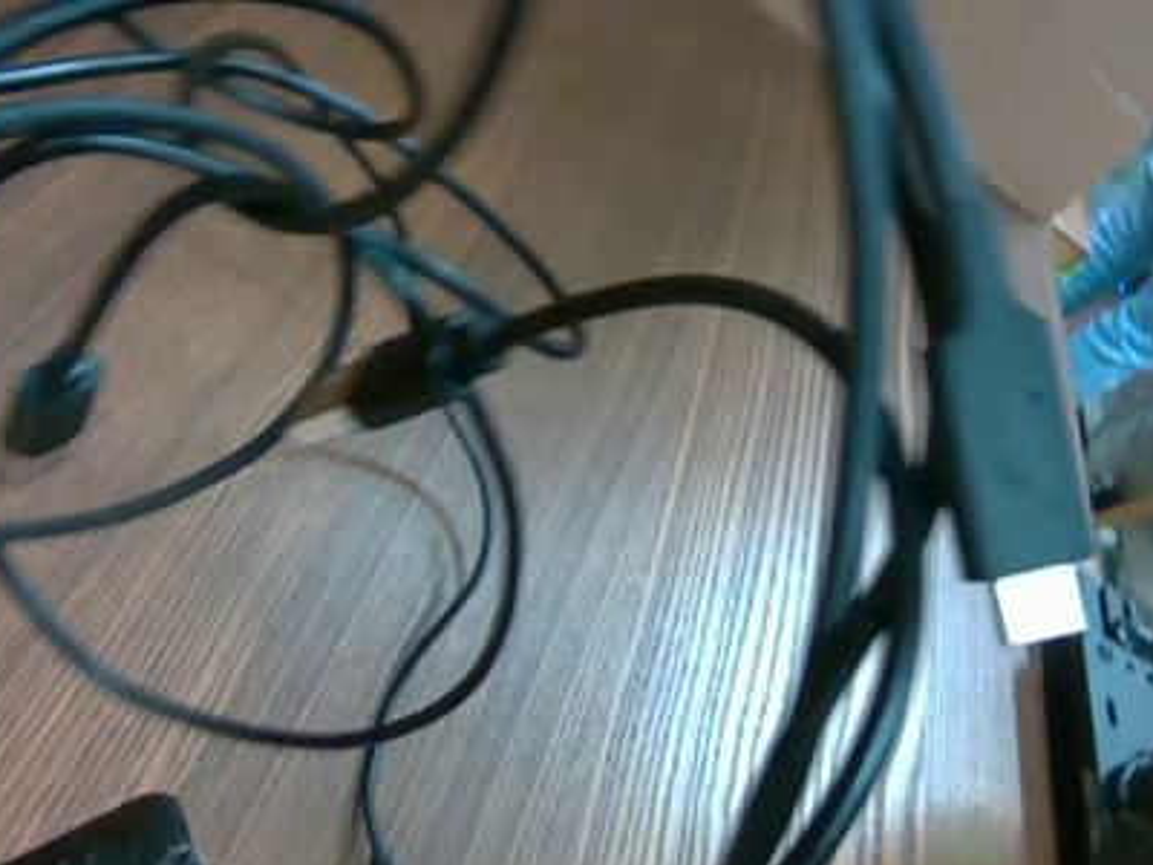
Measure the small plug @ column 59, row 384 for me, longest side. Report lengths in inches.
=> 1.3 in
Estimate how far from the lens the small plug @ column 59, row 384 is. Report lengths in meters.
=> 0.285 m
